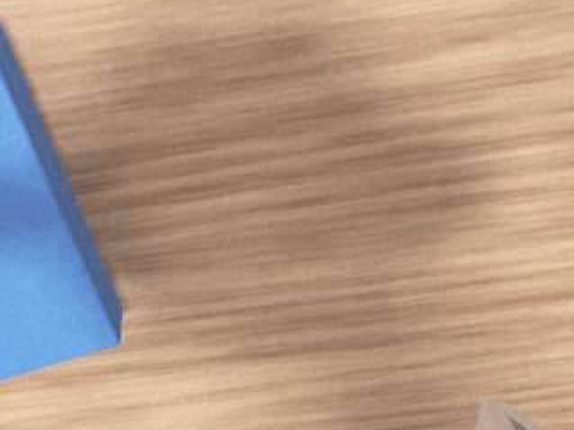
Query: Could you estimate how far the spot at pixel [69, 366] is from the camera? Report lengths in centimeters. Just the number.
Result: 25.1
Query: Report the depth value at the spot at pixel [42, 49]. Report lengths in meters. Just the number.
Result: 0.212
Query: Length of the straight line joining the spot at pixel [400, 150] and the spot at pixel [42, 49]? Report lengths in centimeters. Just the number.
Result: 9.5
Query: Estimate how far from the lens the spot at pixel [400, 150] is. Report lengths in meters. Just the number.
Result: 0.237
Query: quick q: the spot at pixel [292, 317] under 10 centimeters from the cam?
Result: No.
